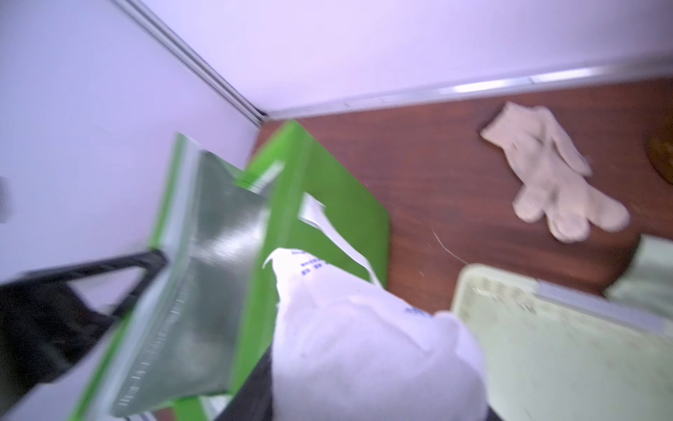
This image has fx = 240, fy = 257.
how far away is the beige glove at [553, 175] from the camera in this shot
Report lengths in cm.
Around 29.8 cm.
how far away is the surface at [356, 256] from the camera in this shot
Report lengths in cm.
Around 25.5 cm.
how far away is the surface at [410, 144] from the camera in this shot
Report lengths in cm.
Around 43.1 cm.
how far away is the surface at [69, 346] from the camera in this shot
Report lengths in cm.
Around 16.4 cm.
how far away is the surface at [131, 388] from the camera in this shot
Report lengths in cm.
Around 18.8 cm.
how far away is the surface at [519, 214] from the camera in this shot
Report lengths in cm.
Around 31.1 cm.
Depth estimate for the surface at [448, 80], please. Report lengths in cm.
Around 43.8 cm.
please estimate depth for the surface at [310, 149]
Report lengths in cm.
Around 22.6 cm.
